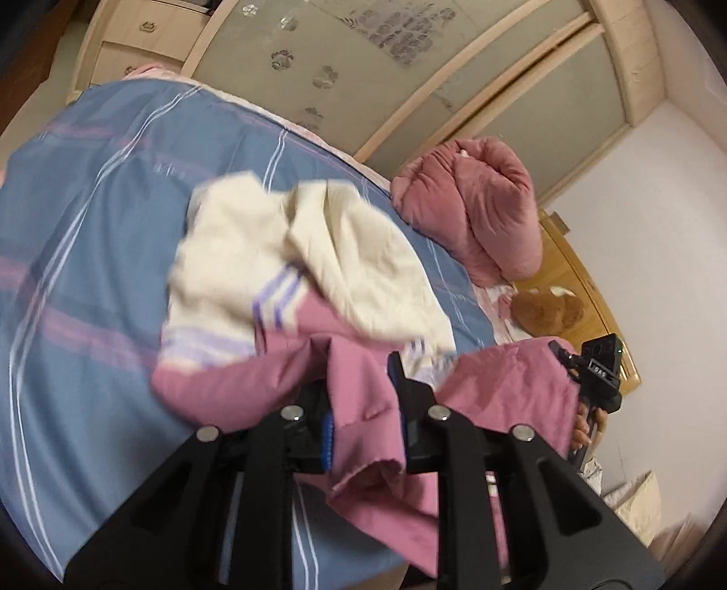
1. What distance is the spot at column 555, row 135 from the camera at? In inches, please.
The depth is 40.4 in.
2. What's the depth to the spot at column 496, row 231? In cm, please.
Approximately 84.6 cm.
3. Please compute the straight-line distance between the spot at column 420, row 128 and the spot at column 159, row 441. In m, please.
My estimate is 1.238 m.
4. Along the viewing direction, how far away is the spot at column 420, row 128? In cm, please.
That's 100.9 cm.
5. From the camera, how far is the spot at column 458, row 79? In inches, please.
Approximately 32.4 in.
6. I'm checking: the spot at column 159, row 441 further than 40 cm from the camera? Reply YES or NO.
NO.
